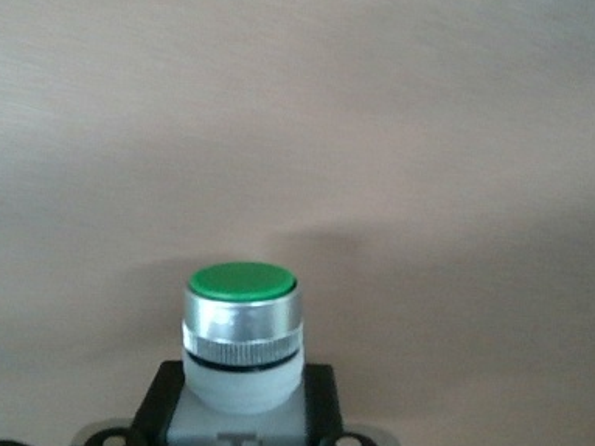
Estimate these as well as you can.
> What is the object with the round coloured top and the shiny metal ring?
a green push button
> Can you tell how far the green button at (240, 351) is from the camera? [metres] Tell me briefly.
I'd say 0.131 metres.
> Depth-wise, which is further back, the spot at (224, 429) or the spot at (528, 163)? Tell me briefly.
The farther one is the spot at (528, 163).
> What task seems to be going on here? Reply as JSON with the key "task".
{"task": "pressing a push button"}
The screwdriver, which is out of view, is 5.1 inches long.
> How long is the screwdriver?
The screwdriver is 5.1 inches long.
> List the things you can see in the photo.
green push button, black mount, plain greyish-brown surface
